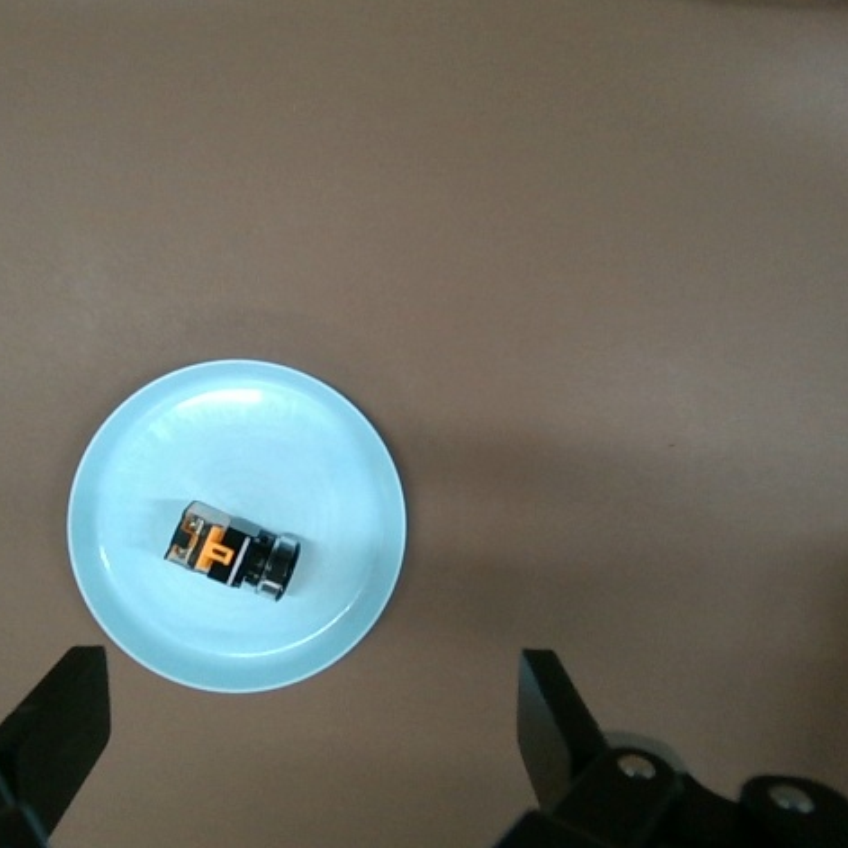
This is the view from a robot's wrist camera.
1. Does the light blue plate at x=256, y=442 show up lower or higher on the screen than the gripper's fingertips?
higher
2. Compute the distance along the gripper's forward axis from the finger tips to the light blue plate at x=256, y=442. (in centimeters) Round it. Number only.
24
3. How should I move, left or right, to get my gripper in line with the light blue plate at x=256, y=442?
left
